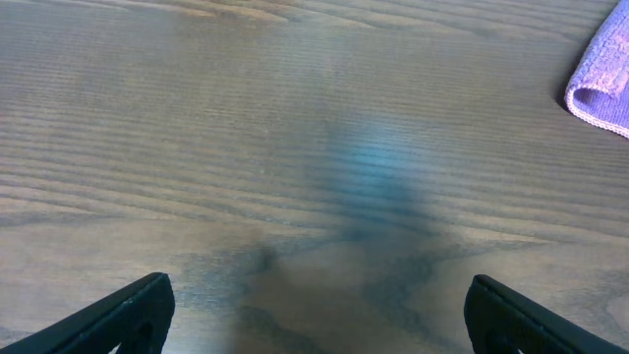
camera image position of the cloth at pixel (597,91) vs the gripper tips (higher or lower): higher
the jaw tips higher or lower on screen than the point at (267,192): lower
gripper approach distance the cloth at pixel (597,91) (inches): 7
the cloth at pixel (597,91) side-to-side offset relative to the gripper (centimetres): right by 21
